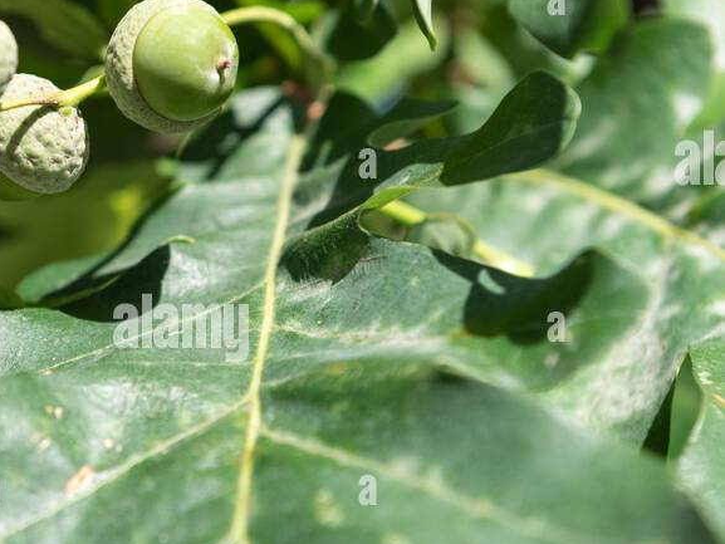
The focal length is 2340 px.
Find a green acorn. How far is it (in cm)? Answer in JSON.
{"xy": [170, 63], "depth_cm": 25.8}
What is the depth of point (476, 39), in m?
0.368
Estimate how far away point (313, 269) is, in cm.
27.4
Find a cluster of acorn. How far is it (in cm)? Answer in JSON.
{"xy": [49, 132], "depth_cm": 26.4}
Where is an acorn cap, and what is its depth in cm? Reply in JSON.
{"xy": [127, 59], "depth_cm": 26.2}
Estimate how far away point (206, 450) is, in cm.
25.3
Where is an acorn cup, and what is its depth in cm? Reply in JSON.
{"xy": [27, 145], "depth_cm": 26.3}
